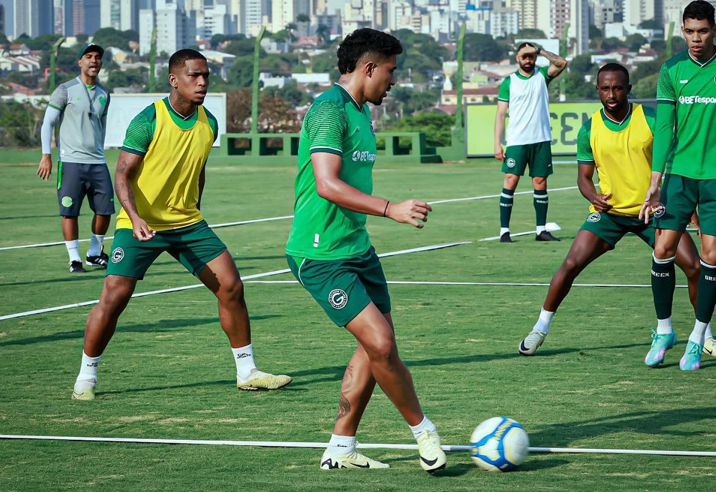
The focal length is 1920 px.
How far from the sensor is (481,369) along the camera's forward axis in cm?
1235

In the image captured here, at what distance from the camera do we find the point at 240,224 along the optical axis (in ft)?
91.5

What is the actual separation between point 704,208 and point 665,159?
1.32 ft

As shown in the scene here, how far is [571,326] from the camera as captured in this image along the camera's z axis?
14.7 m

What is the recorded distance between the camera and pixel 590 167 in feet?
44.8

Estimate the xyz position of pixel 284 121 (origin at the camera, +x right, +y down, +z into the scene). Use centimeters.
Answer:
(-257, -433, 6693)

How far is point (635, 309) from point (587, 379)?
4.20 metres

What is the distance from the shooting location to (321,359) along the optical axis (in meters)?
12.9

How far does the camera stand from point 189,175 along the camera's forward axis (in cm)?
1196

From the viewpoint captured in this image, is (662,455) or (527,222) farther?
(527,222)

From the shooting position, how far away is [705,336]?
1289 cm

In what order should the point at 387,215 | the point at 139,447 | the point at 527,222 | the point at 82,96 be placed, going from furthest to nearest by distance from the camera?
the point at 527,222 > the point at 82,96 > the point at 139,447 > the point at 387,215

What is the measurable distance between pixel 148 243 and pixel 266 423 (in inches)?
71.6

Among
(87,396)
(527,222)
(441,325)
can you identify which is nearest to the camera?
(87,396)

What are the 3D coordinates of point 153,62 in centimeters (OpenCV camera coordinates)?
(-592, -533, 5560)

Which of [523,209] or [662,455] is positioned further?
[523,209]

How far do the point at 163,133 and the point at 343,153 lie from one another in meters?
3.18

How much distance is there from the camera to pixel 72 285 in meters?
18.8

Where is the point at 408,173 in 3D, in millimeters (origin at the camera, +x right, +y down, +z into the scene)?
(1191, -1699, 44969)

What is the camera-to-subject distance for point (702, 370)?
12282mm

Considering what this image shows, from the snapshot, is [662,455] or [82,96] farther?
[82,96]

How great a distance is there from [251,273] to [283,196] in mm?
15786

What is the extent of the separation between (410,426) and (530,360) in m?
3.93
